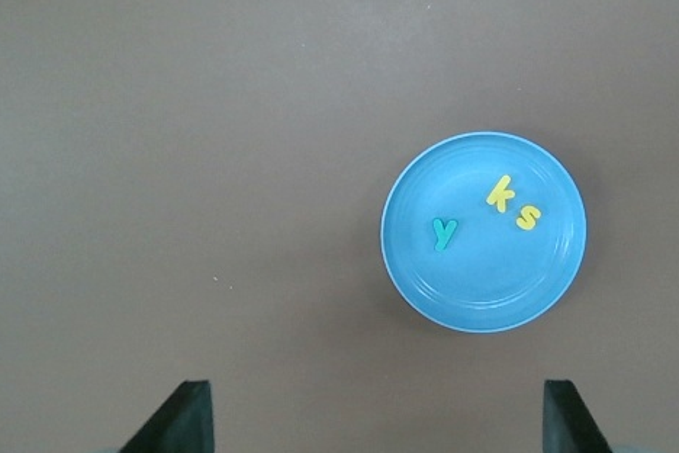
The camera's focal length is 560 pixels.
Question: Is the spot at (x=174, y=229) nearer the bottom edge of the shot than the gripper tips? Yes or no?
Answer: no

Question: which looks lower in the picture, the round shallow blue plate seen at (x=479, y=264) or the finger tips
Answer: the finger tips

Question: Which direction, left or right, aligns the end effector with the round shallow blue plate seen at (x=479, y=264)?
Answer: right

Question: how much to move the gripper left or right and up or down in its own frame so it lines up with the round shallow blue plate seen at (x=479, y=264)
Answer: 7.4 centimetres right, 5.6 centimetres down

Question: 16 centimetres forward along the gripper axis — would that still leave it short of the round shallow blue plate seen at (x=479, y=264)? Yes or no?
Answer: yes

